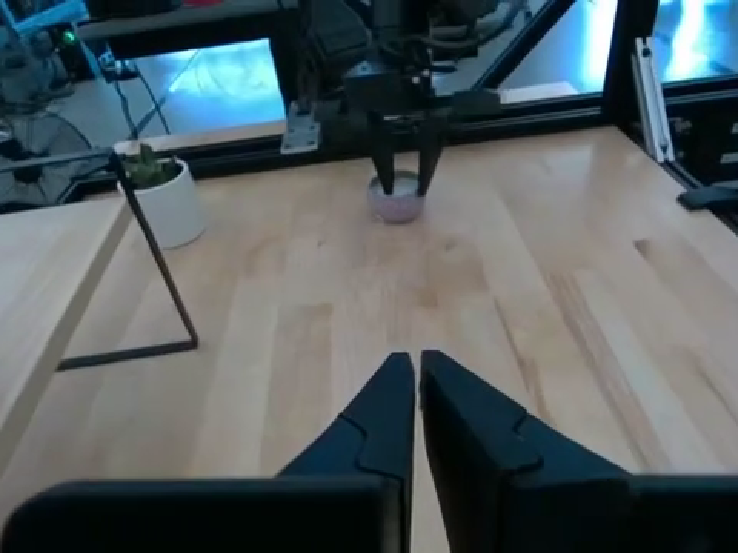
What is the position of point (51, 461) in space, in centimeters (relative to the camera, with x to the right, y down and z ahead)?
(-22.6, 13.2, 34.8)

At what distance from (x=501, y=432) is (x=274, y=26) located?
3.067 ft

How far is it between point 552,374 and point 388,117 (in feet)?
0.861

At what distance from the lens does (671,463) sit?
29.7cm

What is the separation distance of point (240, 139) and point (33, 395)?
1.919ft

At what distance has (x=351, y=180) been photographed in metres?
0.622

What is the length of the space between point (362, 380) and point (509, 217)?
253mm

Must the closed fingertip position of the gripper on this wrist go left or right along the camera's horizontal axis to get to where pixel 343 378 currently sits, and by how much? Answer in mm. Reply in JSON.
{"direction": "left", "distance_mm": 28}

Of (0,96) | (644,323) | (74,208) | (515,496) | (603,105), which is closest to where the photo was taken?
(515,496)

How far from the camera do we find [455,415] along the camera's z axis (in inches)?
3.02

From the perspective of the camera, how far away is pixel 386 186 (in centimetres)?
52.4

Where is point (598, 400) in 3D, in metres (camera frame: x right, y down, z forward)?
(0.156, 0.084, 0.337)

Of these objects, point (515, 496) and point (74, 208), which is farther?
point (74, 208)

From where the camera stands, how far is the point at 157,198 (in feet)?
1.674

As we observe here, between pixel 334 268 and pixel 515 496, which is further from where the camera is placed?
pixel 334 268

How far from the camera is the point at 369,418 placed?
0.073 m

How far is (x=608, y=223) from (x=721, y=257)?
0.325 ft

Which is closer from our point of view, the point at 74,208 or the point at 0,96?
the point at 74,208

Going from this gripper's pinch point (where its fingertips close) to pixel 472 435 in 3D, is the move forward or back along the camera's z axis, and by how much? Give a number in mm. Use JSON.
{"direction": "back", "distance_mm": 40}

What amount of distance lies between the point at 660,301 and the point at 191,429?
377 mm

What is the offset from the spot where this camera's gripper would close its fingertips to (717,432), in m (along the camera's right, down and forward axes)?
(0.208, 0.077, 0.200)

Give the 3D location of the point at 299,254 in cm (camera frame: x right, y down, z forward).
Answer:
(-7.2, -2.3, 51.2)

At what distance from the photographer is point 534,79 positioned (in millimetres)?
729

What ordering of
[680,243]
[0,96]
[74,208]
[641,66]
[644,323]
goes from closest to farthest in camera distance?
[74,208]
[644,323]
[680,243]
[641,66]
[0,96]

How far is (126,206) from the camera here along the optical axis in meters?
0.329

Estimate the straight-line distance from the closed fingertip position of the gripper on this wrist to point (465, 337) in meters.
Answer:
0.297

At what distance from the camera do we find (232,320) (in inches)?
17.49
